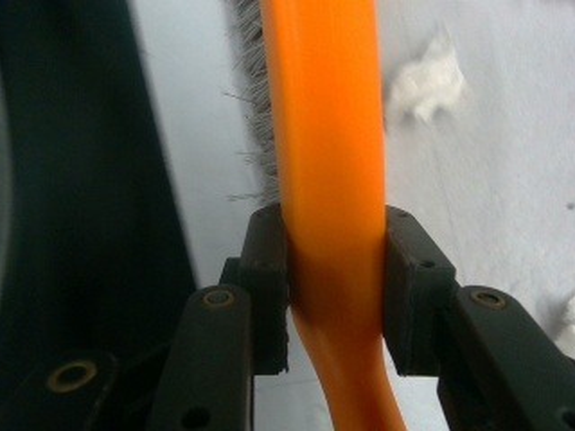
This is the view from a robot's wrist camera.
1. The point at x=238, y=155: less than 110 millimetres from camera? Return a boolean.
false
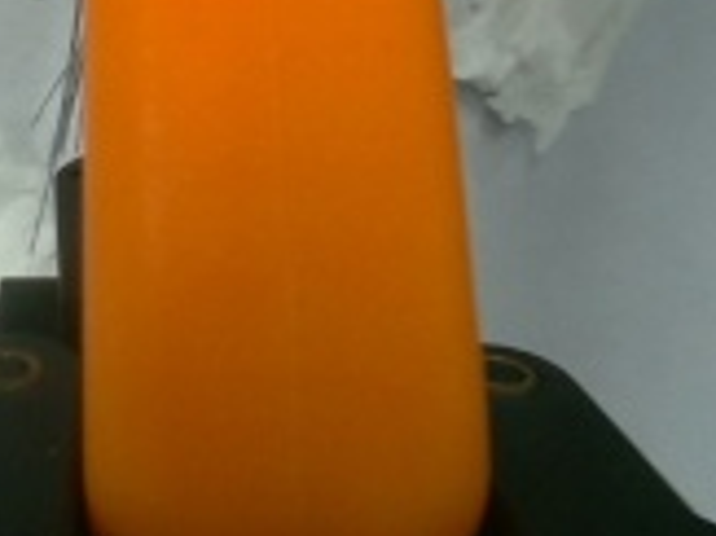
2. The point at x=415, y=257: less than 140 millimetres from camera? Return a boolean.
true
